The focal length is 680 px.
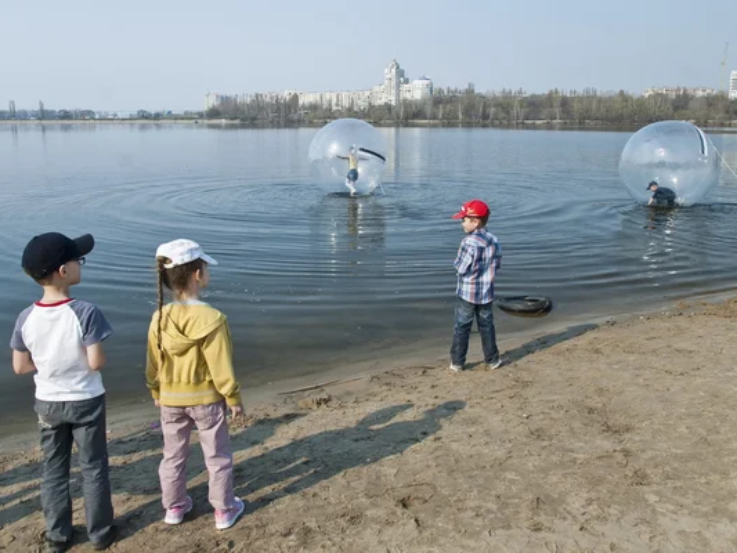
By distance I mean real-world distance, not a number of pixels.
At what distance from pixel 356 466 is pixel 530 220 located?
14.3m

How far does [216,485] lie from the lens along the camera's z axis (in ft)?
14.4

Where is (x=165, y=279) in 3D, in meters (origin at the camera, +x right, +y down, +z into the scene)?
(-1.28, 0.02, 4.25)

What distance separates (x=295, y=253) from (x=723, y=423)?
9856 millimetres

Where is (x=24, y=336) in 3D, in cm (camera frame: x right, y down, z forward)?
(-211, 37, 415)

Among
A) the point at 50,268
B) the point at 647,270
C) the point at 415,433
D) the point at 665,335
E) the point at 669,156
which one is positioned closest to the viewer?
the point at 50,268

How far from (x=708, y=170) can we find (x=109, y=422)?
57.0ft

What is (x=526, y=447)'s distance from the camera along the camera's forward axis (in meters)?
5.46

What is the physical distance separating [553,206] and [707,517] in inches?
684

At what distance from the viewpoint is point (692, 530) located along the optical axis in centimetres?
421

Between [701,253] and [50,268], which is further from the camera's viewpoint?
[701,253]

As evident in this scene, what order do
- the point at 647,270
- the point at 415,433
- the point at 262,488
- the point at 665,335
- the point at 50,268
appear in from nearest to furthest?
the point at 50,268 < the point at 262,488 < the point at 415,433 < the point at 665,335 < the point at 647,270

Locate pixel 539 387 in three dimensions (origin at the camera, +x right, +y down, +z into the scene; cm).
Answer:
(178, 116, 701)

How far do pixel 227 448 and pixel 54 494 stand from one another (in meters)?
1.09

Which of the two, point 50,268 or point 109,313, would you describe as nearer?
point 50,268

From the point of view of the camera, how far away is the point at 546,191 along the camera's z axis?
80.2 feet

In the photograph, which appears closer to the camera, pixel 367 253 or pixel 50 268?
pixel 50 268

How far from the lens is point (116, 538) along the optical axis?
14.4ft

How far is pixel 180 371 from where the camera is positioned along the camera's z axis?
14.0ft

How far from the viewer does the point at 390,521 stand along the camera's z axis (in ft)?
14.5

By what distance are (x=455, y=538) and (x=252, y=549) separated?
1.26 meters

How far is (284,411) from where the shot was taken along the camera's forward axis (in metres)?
6.91

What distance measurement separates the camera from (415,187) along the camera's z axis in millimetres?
25063
